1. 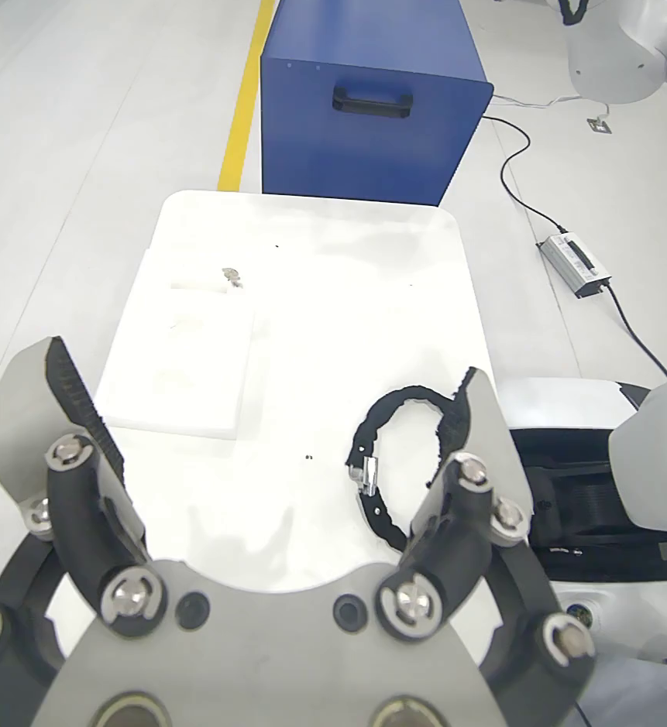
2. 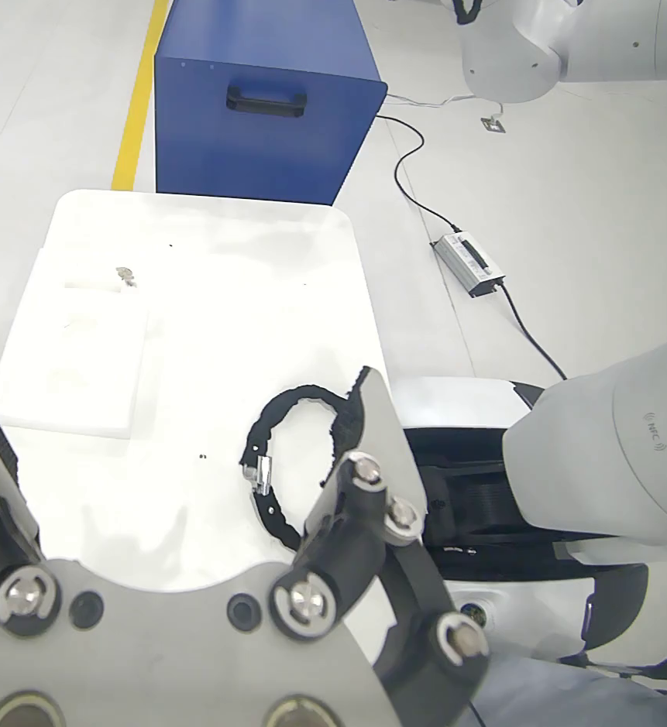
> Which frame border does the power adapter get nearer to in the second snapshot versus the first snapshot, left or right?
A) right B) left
B
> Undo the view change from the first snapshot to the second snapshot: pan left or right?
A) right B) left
B
